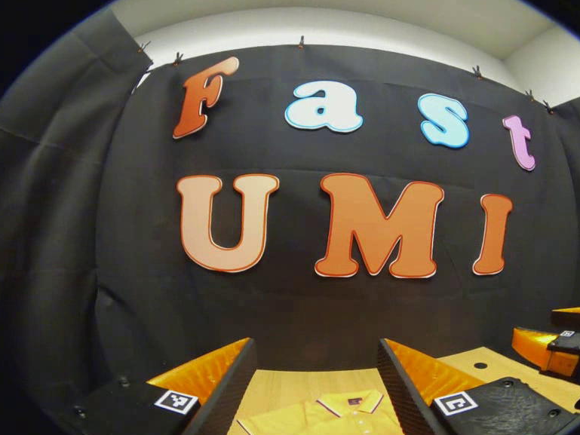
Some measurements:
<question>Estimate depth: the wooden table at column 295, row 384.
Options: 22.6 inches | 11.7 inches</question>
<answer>22.6 inches</answer>
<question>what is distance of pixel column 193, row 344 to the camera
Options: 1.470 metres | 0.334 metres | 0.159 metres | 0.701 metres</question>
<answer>0.701 metres</answer>
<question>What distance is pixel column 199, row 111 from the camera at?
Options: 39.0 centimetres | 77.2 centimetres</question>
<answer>77.2 centimetres</answer>
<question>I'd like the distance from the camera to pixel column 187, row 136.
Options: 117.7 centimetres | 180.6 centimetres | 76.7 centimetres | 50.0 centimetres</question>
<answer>76.7 centimetres</answer>
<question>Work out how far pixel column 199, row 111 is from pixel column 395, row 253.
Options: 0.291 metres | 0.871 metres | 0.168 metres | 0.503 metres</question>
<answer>0.871 metres</answer>
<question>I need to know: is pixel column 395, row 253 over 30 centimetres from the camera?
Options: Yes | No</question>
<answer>Yes</answer>
